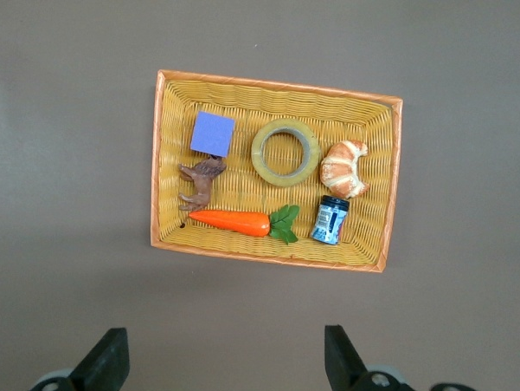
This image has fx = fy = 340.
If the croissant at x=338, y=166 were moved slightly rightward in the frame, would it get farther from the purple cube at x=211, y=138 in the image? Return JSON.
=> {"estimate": "yes"}
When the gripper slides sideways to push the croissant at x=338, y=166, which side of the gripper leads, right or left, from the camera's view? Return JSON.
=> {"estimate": "right"}
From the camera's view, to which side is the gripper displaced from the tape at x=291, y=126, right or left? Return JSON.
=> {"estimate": "left"}
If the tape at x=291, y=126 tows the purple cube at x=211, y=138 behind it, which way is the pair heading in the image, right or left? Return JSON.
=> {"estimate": "right"}
